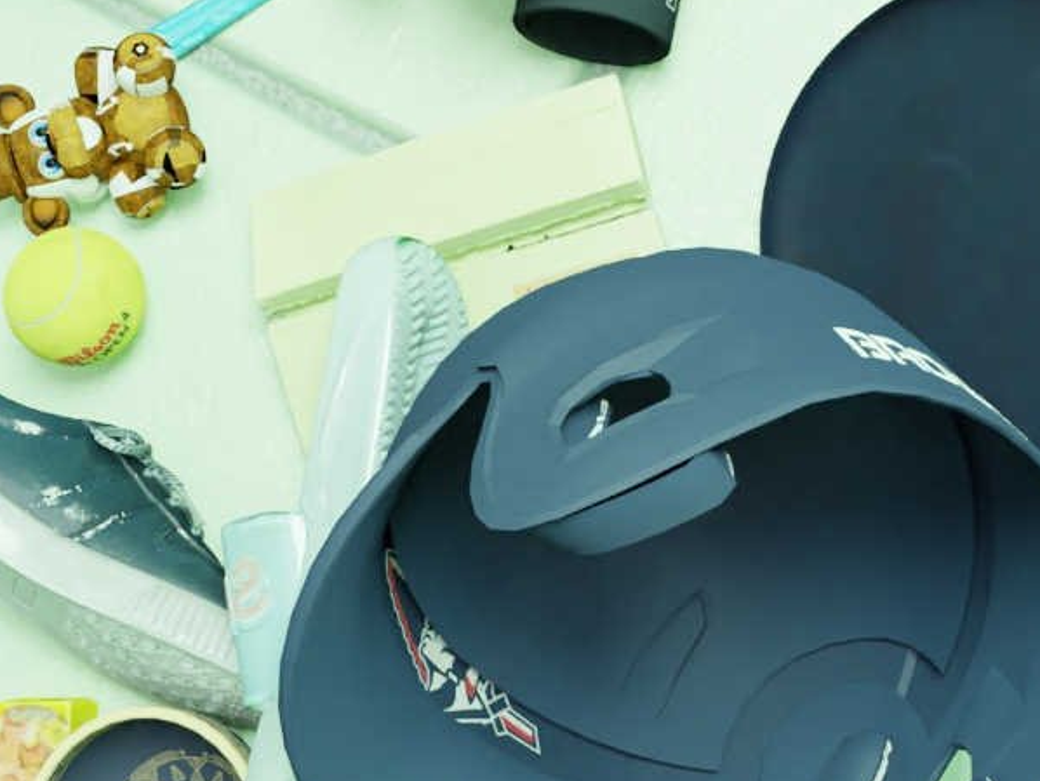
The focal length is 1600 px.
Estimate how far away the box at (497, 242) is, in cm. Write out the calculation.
Opposite edges: (262, 313), (648, 183)
Actual size ~ 18.3 cm
Size in the image = sqrt((648 - 262)**2 + (313 - 183)**2) = 407 px
Depth = focal length * actual size / size in the image = 1600 * 18.3 / 407 = 71.9 cm
